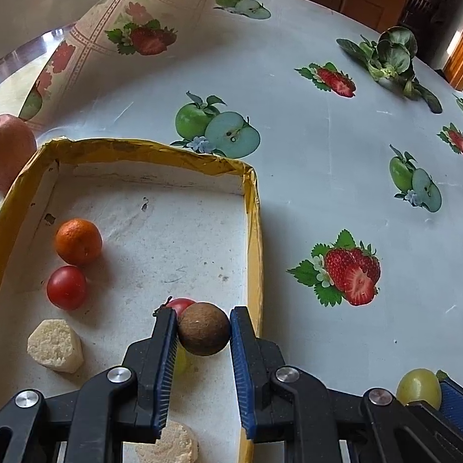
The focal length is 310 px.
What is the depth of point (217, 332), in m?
0.11
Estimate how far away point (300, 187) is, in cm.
29.3
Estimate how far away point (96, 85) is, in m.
0.32
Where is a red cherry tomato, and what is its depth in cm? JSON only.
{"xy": [66, 288], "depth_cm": 19.7}
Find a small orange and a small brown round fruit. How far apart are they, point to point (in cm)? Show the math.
Small orange: at (77, 241), depth ≈ 20.9 cm
Small brown round fruit: at (205, 329), depth ≈ 11.0 cm
Difference across the image ≈ 9.6 cm
Depth difference = 20.9 - 11.0 = 9.9 cm
Distance = sqrt(difference across the image^2 + depth difference^2) = sqrt(9.6^2 + 9.9^2) = 13.8 cm
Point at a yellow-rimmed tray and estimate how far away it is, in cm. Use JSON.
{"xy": [177, 217], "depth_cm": 26.1}
